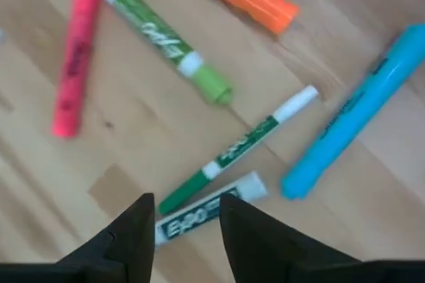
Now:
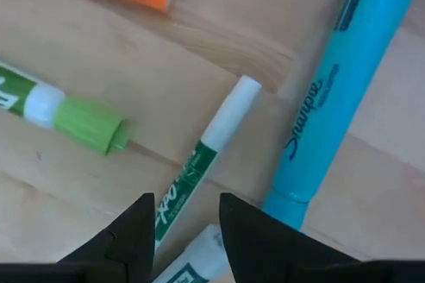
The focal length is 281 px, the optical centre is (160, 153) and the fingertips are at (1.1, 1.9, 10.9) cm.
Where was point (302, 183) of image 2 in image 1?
[324, 155]
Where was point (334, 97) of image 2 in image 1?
[356, 109]
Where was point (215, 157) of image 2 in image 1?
[276, 126]
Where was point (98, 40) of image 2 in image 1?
[234, 41]
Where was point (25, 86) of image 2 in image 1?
[187, 49]
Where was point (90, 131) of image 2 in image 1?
[212, 87]
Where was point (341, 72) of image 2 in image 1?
[365, 97]
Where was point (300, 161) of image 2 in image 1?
[326, 142]
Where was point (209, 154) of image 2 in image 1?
[273, 123]
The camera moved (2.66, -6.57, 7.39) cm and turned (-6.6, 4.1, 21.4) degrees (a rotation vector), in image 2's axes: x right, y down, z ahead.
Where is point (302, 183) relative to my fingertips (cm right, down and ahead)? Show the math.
Match in image 1: (324, 155)
Lens distortion: small
Corrected for the turn = (324, 155) rotated by (6.6, -4.1, -21.4) degrees = (285, 68)
Shift in y = 68 - 183 = -115 px
Pixels from centre = 68 - 153 = -85 px
Depth = (focal length * move down - pixels from centre * move ahead) / shift = (281 * (-6.57) - (-85) * 7.39) / (-115) = (-1846.17 - (-628.15)) / (-115) = -1218.02 / (-115) = 10.6 cm
Right of the camera = (x - centre x) * depth / focal length = (302 - 160) * 10.6 / 281 = 5.4 cm
Down from the camera = (y - centre y) * depth / focal length = (183 - 153) * 10.6 / 281 = 1.1 cm
From the fingertips = (right, down, depth) - fingertips = (5.4, 1.1, 10.6) - (1.1, 1.9, 10.9) = (4.3, -0.8, -0.3) cm
Is that point where the fingertips would close? maybe
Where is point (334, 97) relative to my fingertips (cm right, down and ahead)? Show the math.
Match in image 1: (356, 109)
Lens distortion: small
Corrected for the turn = (356, 109) rotated by (6.6, -4.1, -21.4) degrees = (300, 13)
Shift in y = 13 - 97 = -84 px
Pixels from centre = 13 - 153 = -140 px
Depth = (focal length * move down - pixels from centre * move ahead) / shift = (281 * (-6.57) - (-140) * 7.39) / (-84) = (-1846.17 - (-1034.6)) / (-84) = -811.57 / (-84) = 9.7 cm
Right of the camera = (x - centre x) * depth / focal length = (334 - 160) * 9.7 / 281 = 6.0 cm
Down from the camera = (y - centre y) * depth / focal length = (97 - 153) * 9.7 / 281 = -1.9 cm
From the fingertips = (right, down, depth) - fingertips = (6.0, -1.9, 9.7) - (1.1, 1.9, 10.9) = (4.9, -3.8, -1.2) cm
Is that point where the fingertips would close? no
